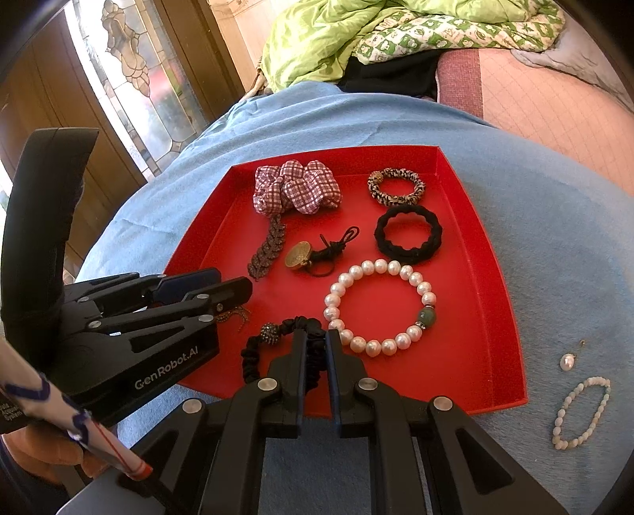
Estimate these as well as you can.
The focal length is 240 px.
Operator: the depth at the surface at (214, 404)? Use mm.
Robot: 67
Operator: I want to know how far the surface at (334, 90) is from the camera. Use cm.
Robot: 44.3
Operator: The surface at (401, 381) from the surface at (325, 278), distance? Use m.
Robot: 0.089
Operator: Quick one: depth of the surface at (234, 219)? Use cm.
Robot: 24.4
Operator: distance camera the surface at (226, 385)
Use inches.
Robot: 5.5
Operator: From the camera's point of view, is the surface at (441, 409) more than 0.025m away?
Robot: Yep
